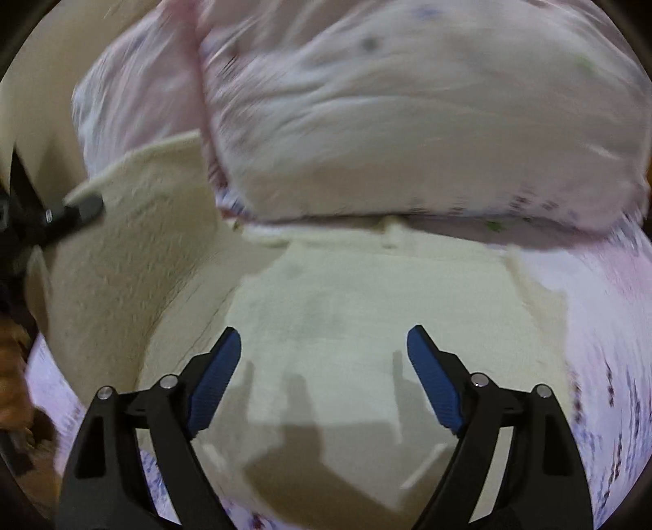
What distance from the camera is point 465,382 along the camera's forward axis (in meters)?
0.070

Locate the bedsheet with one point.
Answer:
(603,310)

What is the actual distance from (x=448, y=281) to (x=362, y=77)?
176 millimetres

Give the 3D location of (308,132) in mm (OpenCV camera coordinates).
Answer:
(-14, -111, 186)

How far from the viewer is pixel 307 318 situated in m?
0.187

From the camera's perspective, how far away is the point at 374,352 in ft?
0.526

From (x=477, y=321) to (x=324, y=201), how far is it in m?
0.176

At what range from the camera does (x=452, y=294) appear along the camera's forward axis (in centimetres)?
18.4

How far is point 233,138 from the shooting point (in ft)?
0.734

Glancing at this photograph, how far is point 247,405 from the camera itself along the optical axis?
0.126 m

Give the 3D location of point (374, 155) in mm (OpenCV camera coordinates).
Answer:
(39, -88, 182)

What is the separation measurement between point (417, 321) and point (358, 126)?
153 millimetres

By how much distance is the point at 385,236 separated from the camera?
0.232m

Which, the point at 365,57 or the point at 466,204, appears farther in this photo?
the point at 466,204

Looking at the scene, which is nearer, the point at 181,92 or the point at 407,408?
the point at 407,408

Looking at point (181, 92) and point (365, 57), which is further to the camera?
point (181, 92)

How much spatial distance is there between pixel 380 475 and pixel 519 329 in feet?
0.477

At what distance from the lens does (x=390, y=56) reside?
12.6 centimetres
